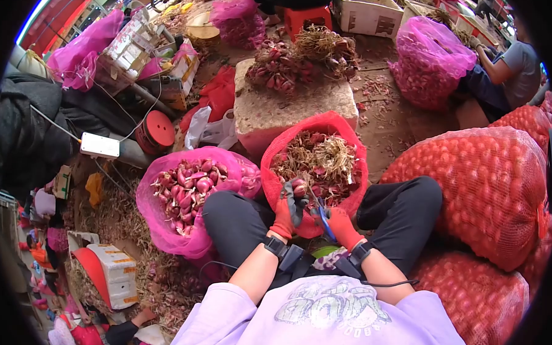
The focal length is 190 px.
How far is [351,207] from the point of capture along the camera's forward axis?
1.738ft

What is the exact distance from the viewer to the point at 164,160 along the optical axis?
1.767 ft

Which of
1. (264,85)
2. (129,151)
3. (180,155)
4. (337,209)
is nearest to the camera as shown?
(337,209)

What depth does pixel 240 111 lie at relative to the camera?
68.1cm

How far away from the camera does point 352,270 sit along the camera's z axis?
361mm

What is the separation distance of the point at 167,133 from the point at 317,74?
96.5cm

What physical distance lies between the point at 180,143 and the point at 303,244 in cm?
94.2

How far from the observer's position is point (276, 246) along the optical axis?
41.6 cm

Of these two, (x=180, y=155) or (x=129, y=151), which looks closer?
(x=180, y=155)

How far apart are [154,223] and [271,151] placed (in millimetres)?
435

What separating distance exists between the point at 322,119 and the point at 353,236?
374mm

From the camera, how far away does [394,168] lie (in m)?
0.723

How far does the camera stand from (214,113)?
3.284ft

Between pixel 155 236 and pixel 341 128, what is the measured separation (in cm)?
68.7

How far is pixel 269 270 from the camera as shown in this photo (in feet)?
1.273

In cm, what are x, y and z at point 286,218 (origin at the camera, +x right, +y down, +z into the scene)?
(2.6, 11.2, 44.8)

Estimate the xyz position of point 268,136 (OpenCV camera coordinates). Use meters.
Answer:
(-0.028, -0.128, 0.668)

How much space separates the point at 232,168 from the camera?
1.817ft

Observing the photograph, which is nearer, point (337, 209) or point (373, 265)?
point (373, 265)

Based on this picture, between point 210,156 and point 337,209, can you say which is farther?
point 210,156

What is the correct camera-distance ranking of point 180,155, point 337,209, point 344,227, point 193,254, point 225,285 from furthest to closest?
point 180,155 > point 193,254 > point 337,209 > point 344,227 > point 225,285

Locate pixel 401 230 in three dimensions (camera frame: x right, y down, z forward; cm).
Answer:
(31.3, 14.4, 37.6)

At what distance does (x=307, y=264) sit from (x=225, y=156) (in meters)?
0.415
